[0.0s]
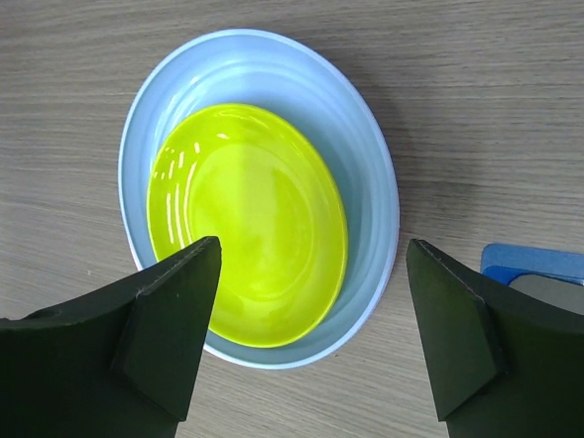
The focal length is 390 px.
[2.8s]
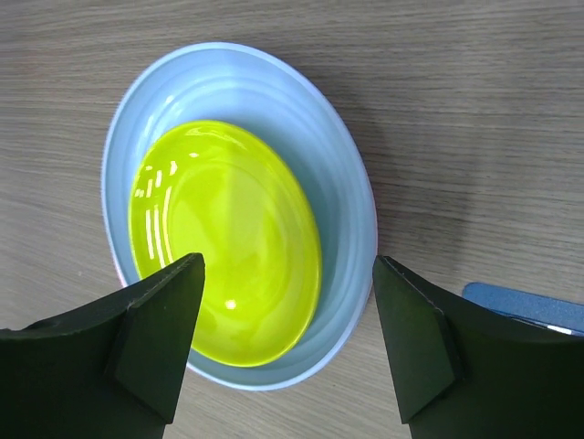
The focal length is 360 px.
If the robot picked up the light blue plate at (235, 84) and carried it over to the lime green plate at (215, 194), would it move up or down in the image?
Down
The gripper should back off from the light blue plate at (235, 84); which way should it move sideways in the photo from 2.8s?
Right
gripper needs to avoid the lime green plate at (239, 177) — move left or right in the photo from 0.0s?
Right
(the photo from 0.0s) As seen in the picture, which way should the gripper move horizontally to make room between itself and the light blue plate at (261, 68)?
Right
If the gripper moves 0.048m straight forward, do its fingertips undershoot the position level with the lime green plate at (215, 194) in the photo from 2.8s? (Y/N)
Y
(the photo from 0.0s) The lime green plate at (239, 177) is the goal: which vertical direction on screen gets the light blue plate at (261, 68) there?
Down
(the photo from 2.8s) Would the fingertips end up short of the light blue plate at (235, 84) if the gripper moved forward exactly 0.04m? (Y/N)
Y
